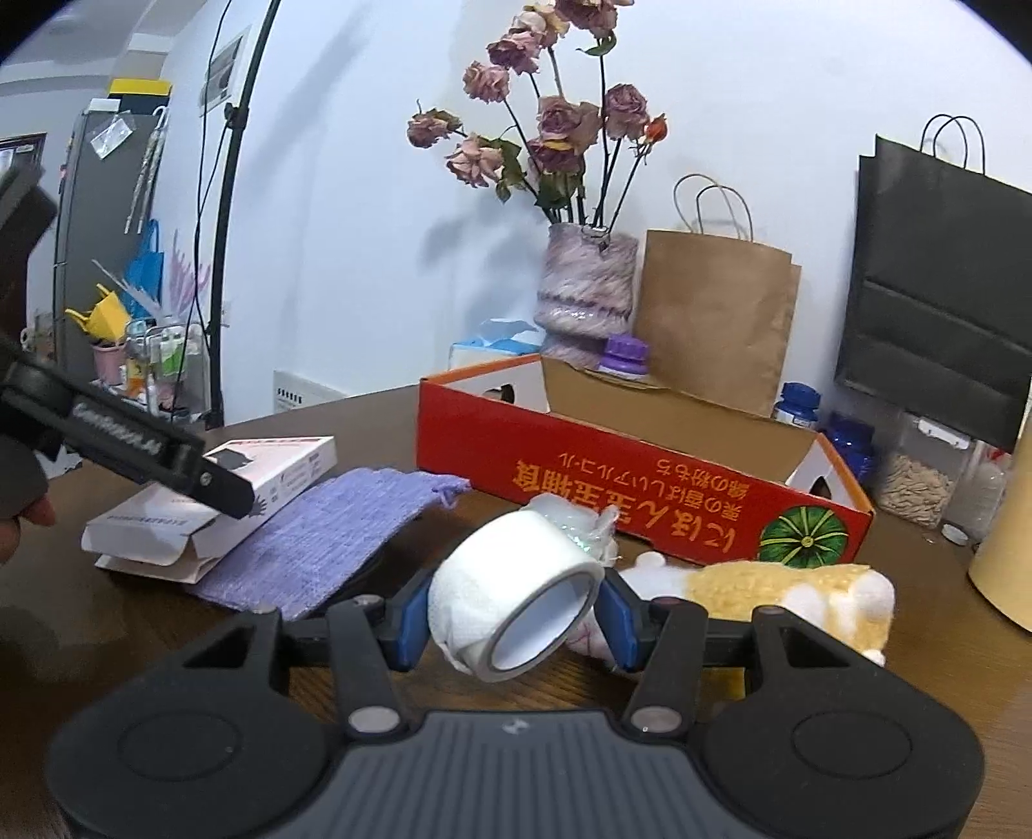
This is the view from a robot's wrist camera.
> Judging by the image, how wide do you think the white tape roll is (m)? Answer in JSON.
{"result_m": 0.044}
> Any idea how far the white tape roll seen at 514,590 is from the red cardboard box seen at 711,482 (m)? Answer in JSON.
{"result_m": 0.199}
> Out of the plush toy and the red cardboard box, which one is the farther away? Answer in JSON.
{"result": "red cardboard box"}
